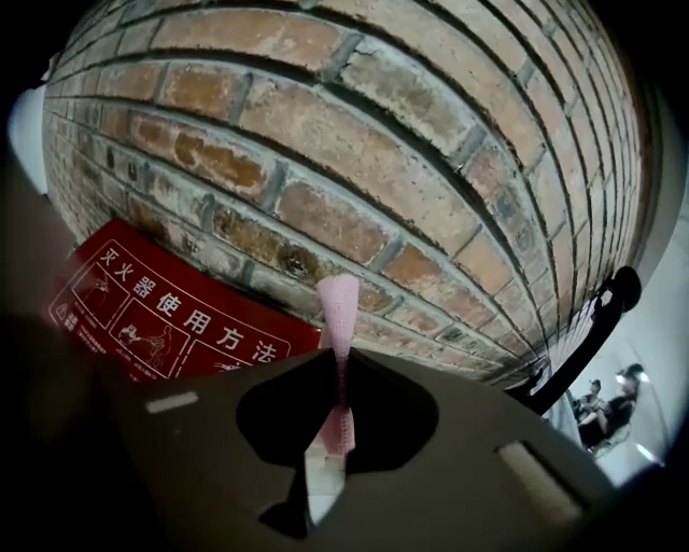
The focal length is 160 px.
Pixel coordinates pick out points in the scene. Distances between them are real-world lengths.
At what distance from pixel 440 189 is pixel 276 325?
0.222 meters

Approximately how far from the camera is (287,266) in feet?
0.586

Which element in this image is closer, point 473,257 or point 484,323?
point 473,257

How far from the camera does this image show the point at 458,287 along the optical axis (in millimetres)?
185

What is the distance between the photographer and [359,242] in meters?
0.156

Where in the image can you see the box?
(160, 319)

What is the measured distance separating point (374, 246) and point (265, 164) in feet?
0.407

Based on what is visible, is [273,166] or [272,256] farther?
[272,256]

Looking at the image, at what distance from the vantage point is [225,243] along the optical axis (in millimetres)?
162

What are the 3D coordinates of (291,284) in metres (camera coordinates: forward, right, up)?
(0.194, -0.067, -0.016)

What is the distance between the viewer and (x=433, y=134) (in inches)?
3.73

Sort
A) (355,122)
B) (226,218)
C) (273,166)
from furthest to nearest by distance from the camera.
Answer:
(226,218)
(273,166)
(355,122)

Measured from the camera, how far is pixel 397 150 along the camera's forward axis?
10.6cm

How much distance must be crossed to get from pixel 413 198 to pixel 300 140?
0.104 m

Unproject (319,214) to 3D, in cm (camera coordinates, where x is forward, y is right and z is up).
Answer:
(14.1, -2.4, 5.2)

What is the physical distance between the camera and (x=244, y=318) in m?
0.163

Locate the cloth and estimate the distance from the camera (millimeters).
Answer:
[339, 313], 99 millimeters

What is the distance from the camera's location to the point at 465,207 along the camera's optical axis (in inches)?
4.99

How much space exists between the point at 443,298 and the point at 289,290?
0.666 feet
